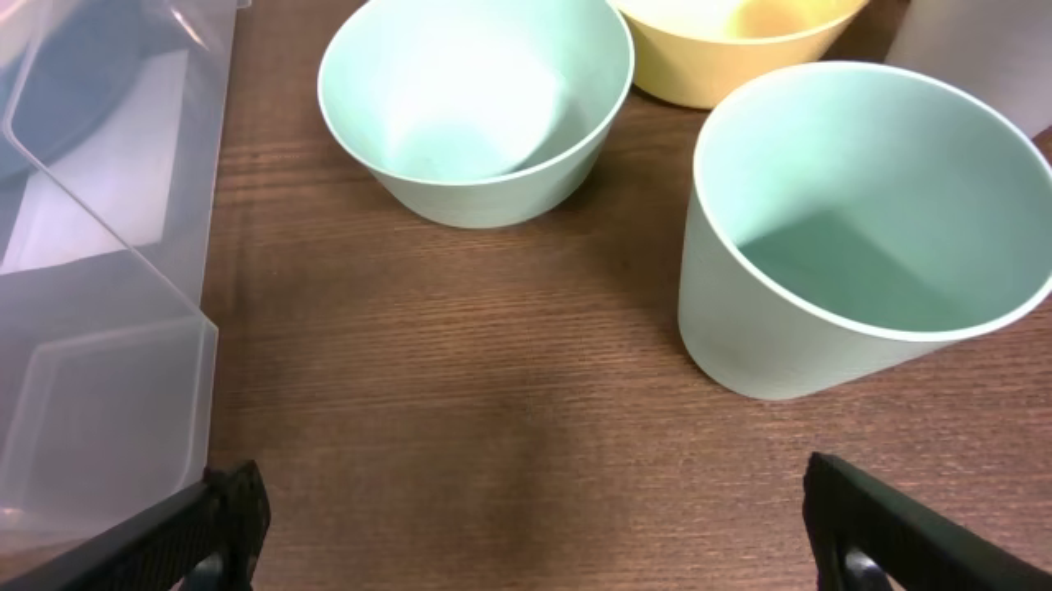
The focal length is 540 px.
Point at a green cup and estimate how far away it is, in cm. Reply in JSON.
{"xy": [867, 251], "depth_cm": 16.7}
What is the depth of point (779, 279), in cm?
19.6
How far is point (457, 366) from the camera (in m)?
0.196
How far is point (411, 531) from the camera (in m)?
0.172
